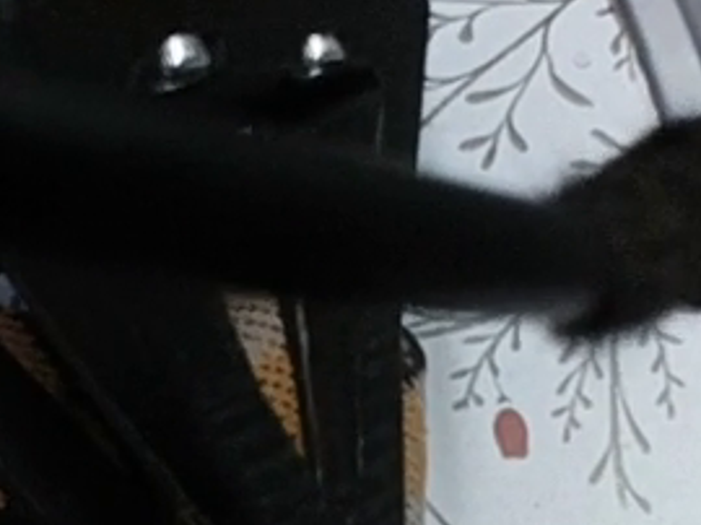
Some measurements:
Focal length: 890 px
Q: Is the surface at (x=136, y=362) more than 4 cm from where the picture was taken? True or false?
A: true
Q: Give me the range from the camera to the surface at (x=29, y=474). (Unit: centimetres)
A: Close to 9.6 cm.
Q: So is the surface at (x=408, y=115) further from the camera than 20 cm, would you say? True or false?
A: false
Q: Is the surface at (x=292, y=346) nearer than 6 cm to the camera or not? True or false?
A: false
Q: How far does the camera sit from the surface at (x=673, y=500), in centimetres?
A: The surface at (x=673, y=500) sits about 12.7 cm away.
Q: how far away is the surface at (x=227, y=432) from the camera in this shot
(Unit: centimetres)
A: It's 8.0 cm away.
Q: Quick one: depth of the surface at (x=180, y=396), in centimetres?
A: Roughly 7.8 cm from the viewpoint.
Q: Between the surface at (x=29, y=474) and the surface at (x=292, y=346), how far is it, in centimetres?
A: That's roughly 3.4 cm.
